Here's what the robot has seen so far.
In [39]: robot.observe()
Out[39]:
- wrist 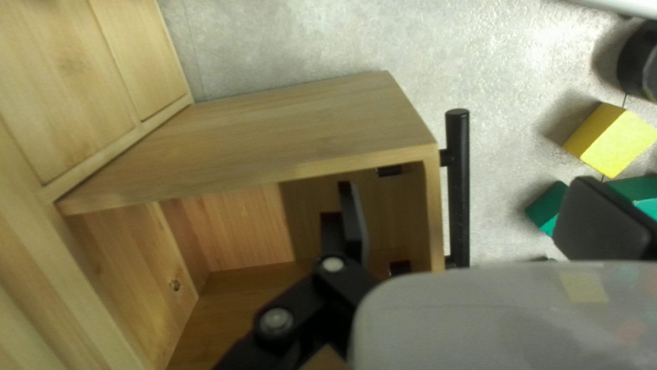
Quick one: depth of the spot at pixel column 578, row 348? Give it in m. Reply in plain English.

Seen from the camera, the spot at pixel column 578, row 348 lies at a depth of 0.064 m.

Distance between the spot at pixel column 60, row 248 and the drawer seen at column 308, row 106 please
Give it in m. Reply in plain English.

The 3D distance between the spot at pixel column 60, row 248 and the drawer seen at column 308, row 106 comes to 0.132 m.

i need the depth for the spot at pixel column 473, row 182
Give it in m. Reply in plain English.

The z-distance from the camera to the spot at pixel column 473, row 182 is 0.300 m.

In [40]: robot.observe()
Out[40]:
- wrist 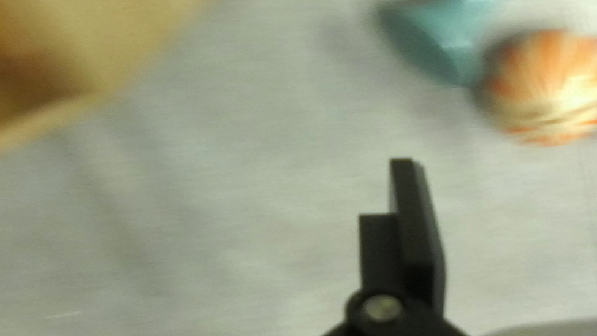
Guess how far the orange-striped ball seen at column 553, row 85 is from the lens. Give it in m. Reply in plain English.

The camera is separated from the orange-striped ball seen at column 553, row 85 by 0.273 m.

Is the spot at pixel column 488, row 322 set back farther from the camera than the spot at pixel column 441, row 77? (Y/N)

Y

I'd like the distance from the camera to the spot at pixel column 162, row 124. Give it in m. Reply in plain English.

The camera depth at the spot at pixel column 162, row 124 is 0.378 m.

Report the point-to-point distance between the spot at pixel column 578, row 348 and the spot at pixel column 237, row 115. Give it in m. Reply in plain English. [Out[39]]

A straight line from the spot at pixel column 578, row 348 to the spot at pixel column 237, row 115 would be 0.192 m long.

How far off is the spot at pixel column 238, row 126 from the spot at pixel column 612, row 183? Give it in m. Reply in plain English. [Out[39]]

The Euclidean distance from the spot at pixel column 612, row 183 to the spot at pixel column 238, row 126 measures 0.289 m.

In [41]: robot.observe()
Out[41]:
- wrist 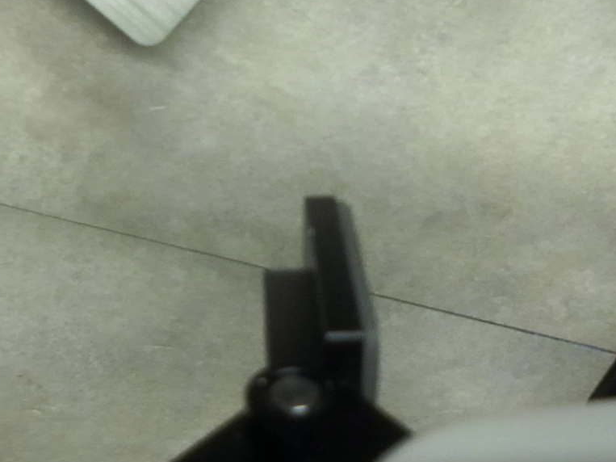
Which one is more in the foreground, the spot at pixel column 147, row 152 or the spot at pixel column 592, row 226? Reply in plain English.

From the camera's viewpoint, the closer of the spot at pixel column 147, row 152 and the spot at pixel column 592, row 226 is the spot at pixel column 147, row 152.

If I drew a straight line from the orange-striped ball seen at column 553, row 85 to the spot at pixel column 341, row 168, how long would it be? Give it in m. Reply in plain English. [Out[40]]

The orange-striped ball seen at column 553, row 85 and the spot at pixel column 341, row 168 are 0.133 m apart.

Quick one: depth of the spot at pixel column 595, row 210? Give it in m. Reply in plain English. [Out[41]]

In camera coordinates, the spot at pixel column 595, row 210 has a depth of 0.303 m.

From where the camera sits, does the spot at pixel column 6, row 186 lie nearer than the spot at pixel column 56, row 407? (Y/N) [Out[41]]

Y

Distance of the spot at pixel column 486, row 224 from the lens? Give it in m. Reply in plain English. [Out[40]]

As far as I can tell, the spot at pixel column 486, row 224 is 0.369 m from the camera.

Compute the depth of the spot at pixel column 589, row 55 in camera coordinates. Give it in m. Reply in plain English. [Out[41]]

The picture puts the spot at pixel column 589, row 55 at a depth of 0.270 m.

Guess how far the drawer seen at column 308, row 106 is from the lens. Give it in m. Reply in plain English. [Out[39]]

The drawer seen at column 308, row 106 is at a depth of 0.206 m.

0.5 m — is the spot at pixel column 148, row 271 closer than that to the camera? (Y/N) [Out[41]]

Y

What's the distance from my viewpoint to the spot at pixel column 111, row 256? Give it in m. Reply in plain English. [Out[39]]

The distance from the camera to the spot at pixel column 111, row 256 is 0.180 m.

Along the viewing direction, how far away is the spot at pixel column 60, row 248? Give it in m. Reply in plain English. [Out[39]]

The picture puts the spot at pixel column 60, row 248 at a depth of 0.145 m.

